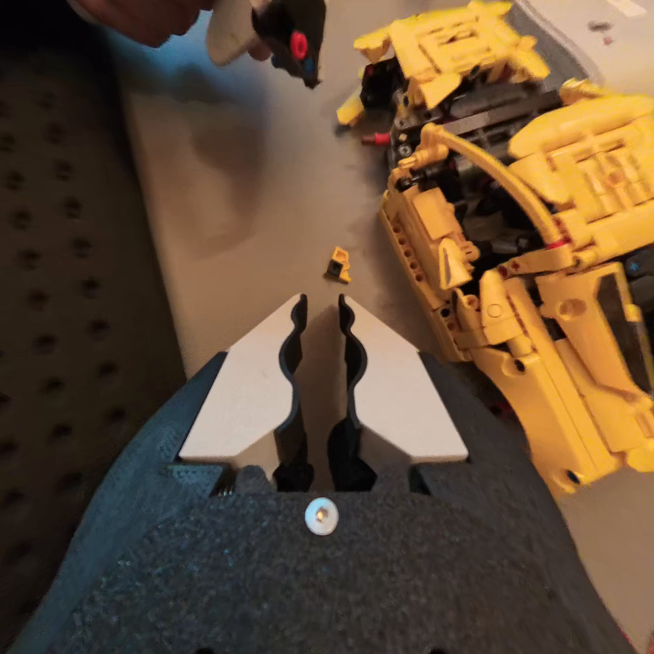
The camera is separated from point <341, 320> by 13cm.
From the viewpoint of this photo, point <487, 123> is 13cm away.
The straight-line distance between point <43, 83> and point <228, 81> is 10cm.
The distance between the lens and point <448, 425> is 7cm.
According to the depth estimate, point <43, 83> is 15cm from the camera.
